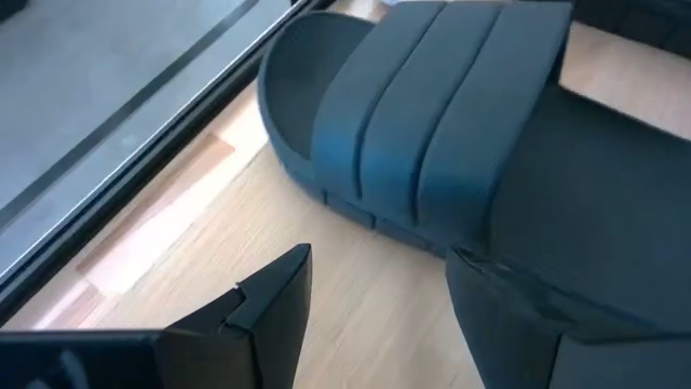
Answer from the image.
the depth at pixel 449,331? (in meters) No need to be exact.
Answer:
0.28 m.
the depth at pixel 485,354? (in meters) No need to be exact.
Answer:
0.08 m.
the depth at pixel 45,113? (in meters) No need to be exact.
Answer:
1.58 m.
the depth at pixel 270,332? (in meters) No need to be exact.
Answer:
0.07 m.
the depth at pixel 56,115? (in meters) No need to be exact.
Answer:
1.57 m.
